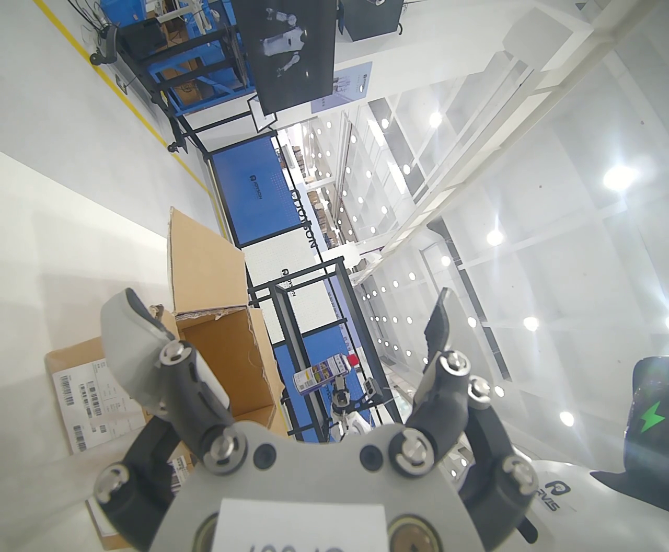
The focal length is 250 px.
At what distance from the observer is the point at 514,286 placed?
4.319 meters

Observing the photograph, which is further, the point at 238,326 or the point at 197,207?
the point at 197,207

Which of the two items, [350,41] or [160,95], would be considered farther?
[350,41]

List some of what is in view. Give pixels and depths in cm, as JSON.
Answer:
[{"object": "box", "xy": [219, 341], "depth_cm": 55.6}]

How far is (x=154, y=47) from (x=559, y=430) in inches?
293.48

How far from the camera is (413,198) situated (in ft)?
16.915

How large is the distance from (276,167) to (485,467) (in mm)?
4007

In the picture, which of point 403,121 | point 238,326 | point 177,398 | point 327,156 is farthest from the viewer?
point 327,156

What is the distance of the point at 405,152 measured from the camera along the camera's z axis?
16.158ft

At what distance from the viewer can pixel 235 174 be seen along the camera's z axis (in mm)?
3626

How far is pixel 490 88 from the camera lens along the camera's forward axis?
381.2 cm

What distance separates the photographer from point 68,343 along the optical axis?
28.8 cm

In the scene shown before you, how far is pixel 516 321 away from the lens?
4389 millimetres

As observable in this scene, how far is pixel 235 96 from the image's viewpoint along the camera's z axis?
3.058m

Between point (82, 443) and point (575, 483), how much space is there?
0.673 m

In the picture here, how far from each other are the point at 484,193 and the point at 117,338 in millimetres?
5582

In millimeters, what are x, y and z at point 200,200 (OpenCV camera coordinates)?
(-1419, -954, 2959)

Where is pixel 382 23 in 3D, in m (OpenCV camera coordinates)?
(0.753, -3.081, 2.804)
